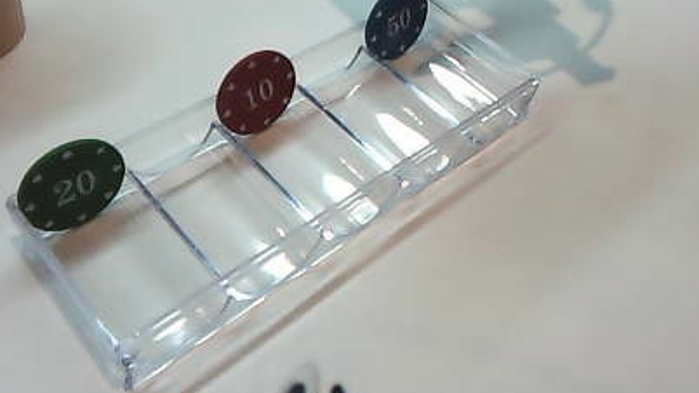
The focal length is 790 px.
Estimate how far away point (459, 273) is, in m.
0.296
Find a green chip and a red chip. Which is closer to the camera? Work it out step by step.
Green chip: pixel (75, 178), depth ≈ 27.4 cm
Red chip: pixel (258, 89), depth ≈ 31.6 cm
Depths: 27.4 < 31.6
Closer: green chip
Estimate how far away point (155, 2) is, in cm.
39.2
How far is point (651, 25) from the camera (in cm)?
42.1
